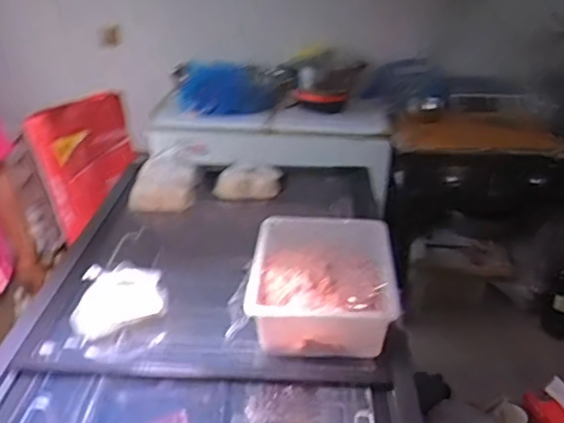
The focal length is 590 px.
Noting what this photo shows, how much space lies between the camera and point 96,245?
1732 mm

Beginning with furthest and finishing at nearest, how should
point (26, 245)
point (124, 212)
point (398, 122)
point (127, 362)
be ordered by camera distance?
point (398, 122) → point (124, 212) → point (26, 245) → point (127, 362)

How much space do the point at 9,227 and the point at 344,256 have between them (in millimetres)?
890

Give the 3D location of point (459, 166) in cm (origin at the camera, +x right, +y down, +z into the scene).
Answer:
(72.4, -18.1, 238.3)

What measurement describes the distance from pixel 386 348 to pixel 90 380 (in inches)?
25.36

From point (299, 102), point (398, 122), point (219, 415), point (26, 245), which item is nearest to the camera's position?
point (219, 415)

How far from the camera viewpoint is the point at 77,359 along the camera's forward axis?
4.071ft

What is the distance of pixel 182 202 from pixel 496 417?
1057mm

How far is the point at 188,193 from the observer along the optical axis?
1.832 meters

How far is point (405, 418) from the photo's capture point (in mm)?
1060

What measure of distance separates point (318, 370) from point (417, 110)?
5.104 feet

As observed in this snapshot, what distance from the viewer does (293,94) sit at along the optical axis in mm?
2691

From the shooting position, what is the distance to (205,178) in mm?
1975

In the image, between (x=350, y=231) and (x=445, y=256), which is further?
(x=445, y=256)

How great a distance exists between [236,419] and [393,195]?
1588 millimetres

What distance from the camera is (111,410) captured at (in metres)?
1.334

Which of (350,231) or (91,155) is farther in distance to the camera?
(91,155)

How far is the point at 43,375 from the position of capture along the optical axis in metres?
1.193

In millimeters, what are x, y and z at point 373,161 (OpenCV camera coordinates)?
(416, -228, 2666)

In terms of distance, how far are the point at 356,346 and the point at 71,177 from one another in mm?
1761

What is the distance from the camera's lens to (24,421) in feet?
3.731

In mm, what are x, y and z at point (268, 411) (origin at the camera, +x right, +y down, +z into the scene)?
(-32, 492, 1437)

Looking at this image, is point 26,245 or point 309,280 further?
point 26,245
